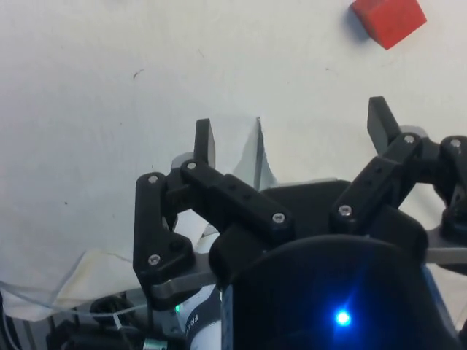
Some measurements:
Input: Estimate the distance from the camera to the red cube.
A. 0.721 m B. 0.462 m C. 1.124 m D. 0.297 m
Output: B
